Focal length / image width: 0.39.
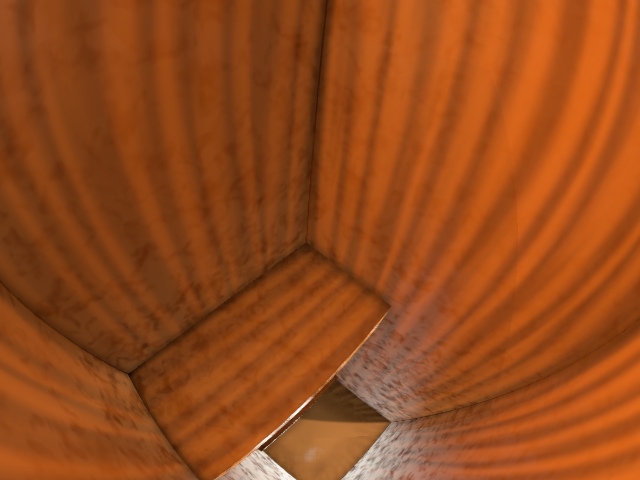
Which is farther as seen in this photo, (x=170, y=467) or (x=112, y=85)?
(x=170, y=467)

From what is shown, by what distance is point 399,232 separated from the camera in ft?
1.28

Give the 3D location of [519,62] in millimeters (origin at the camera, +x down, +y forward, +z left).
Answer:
(-177, 149, -199)

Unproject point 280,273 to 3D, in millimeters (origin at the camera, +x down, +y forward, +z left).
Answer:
(73, 538, 86)

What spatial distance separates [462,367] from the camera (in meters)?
0.44

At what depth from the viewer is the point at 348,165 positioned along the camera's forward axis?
1.286ft

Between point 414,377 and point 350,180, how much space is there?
1.821 feet

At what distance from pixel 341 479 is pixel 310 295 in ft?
3.19

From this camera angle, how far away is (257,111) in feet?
0.96

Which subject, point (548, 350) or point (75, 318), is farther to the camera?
point (548, 350)

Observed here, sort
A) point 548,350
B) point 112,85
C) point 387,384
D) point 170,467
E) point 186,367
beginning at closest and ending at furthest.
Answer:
point 112,85
point 170,467
point 548,350
point 186,367
point 387,384

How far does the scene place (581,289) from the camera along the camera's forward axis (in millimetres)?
197

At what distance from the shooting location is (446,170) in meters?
0.28

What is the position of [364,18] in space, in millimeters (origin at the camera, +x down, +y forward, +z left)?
(-281, 229, -56)

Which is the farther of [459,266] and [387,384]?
[387,384]

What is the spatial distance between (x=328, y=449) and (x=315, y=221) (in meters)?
1.02

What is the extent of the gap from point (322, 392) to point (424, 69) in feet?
3.85

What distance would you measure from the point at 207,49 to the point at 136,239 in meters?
0.23

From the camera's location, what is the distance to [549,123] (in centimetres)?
16.1

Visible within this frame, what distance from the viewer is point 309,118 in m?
0.37

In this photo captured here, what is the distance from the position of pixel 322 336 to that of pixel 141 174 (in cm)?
39.4

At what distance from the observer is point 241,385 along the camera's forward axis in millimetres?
369

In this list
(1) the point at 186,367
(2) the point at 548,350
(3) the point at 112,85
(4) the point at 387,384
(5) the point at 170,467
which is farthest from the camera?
(4) the point at 387,384
